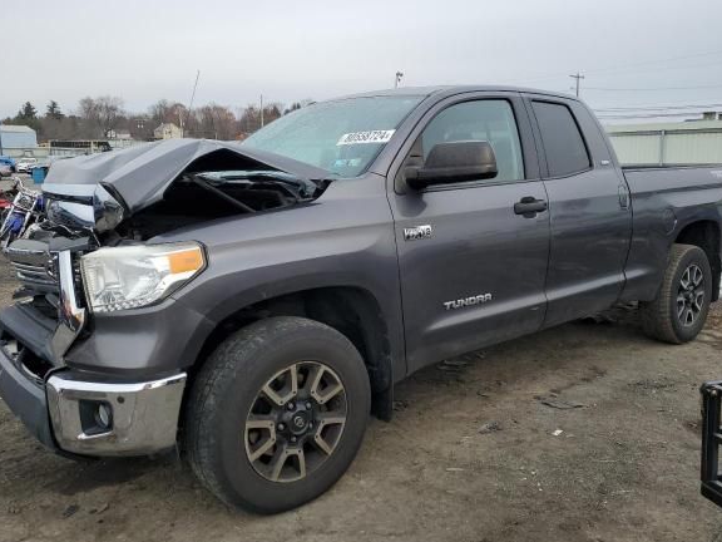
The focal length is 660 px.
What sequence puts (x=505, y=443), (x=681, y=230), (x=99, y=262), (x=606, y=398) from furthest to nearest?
(x=681, y=230), (x=606, y=398), (x=505, y=443), (x=99, y=262)

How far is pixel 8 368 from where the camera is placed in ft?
9.56

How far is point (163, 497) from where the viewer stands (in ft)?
9.98

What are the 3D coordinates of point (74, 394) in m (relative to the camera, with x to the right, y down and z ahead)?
(-1.06, 0.45, 2.45)

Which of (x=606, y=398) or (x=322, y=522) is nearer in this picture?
(x=322, y=522)

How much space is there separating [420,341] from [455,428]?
701mm

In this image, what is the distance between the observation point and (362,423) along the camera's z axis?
3.01 meters

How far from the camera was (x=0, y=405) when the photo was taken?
4.11 meters

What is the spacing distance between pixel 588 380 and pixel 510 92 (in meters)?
2.01

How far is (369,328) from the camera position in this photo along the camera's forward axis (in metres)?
3.17

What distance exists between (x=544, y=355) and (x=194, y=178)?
128 inches

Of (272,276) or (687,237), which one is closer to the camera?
(272,276)

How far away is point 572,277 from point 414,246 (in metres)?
1.40

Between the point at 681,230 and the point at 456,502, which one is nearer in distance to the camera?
the point at 456,502

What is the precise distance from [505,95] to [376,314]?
172cm

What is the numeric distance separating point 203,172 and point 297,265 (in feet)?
1.85

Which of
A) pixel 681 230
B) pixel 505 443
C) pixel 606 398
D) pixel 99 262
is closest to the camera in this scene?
pixel 99 262

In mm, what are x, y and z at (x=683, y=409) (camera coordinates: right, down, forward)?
(1952, 837, 3938)

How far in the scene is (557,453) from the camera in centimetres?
339

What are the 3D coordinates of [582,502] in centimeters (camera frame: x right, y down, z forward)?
(99, 103, 292)

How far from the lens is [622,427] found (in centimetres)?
371

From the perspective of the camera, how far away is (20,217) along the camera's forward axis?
9.07m

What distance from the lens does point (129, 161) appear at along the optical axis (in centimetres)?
277
